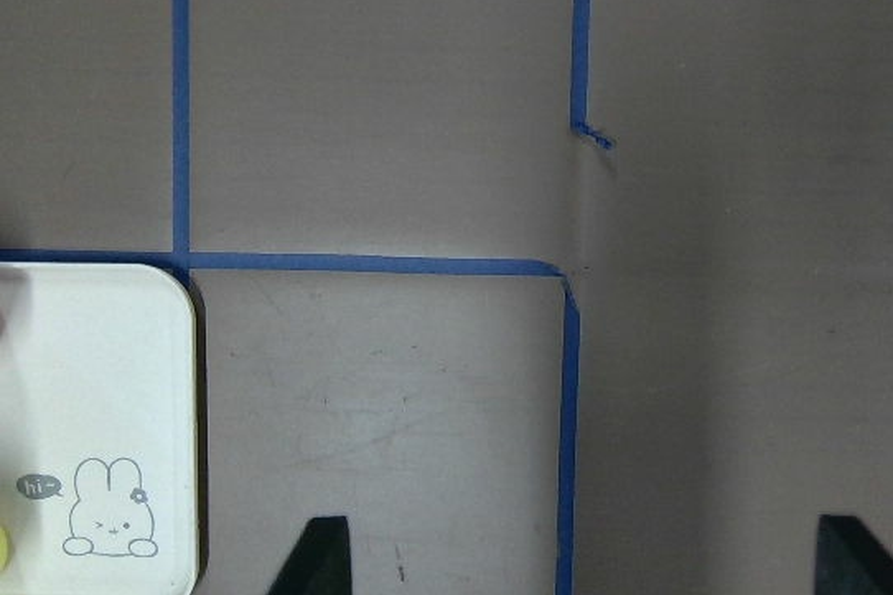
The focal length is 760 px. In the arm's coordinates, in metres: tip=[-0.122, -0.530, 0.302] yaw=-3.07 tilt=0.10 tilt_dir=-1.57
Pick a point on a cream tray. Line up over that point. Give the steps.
Cream tray: at (117, 351)
Where the gripper would land: (553, 342)
Offset right in the image ≈ -0.268 m
Offset up in the image ≈ -0.001 m
Image right, in the arm's axes = (cos(yaw), sin(yaw)) = (cos(-3.07), sin(-3.07)) = (-0.997, -0.072)
Image up, in the arm's axes = (-sin(yaw), cos(yaw)) = (0.072, -0.997)
Move = offset right * image right + offset up * image up = -0.268 * (-0.997, -0.072) + (-0.001) * (0.072, -0.997) = (0.267, 0.020) m
Goal = tip + move = (-0.122, -0.530) + (0.267, 0.020) = (0.145, -0.510) m
Length of the move = sqrt(0.267^2 + 0.020^2) = 0.268 m
Lined up already (within 0.02 m)? 0.268 >= 0.02, so no
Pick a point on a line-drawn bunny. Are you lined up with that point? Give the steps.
Line-drawn bunny: at (111, 506)
Where the gripper would land: (553, 342)
Offset right in the image ≈ -0.278 m
Offset up in the image ≈ -0.098 m
Image right, in the arm's axes = (cos(yaw), sin(yaw)) = (cos(-3.07), sin(-3.07)) = (-0.997, -0.072)
Image up, in the arm's axes = (-sin(yaw), cos(yaw)) = (0.072, -0.997)
Move = offset right * image right + offset up * image up = -0.278 * (-0.997, -0.072) + (-0.098) * (0.072, -0.997) = (0.270, 0.118) m
Goal = tip + move = (-0.122, -0.530) + (0.270, 0.118) = (0.148, -0.412) m
Length of the move = sqrt(0.270^2 + 0.118^2) = 0.295 m
Lined up (within 0.02 m)? 0.295 >= 0.02, so no
